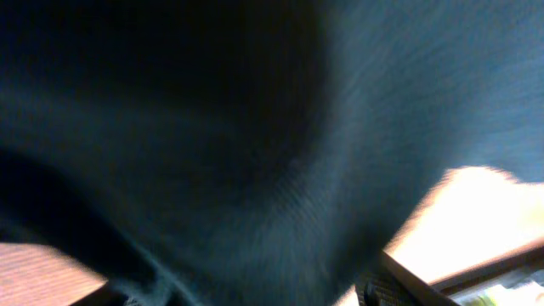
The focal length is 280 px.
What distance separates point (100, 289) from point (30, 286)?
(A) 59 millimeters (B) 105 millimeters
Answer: A
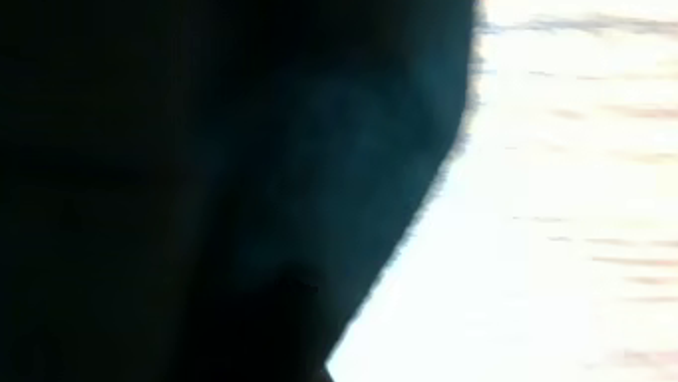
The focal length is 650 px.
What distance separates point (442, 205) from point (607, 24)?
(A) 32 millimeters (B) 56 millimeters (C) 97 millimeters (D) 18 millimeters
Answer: A
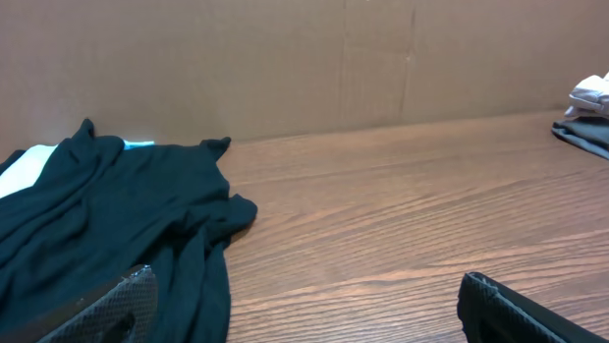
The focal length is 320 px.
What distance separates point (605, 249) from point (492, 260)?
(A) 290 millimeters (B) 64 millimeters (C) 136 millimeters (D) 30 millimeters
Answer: C
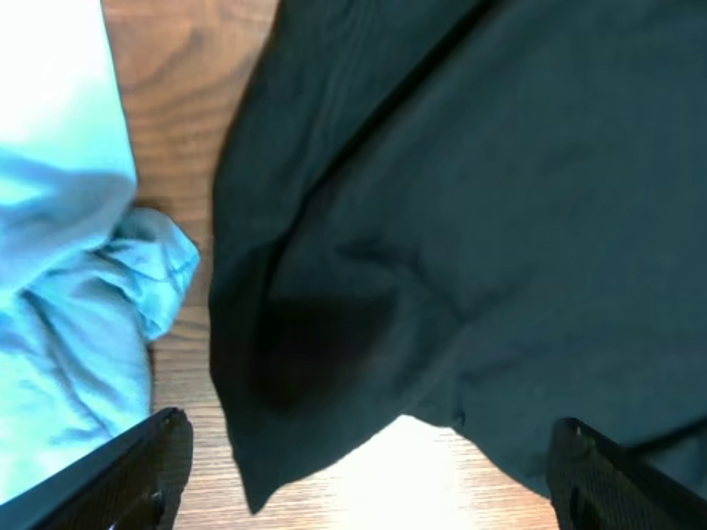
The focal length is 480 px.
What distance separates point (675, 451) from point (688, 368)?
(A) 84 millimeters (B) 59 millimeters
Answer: B
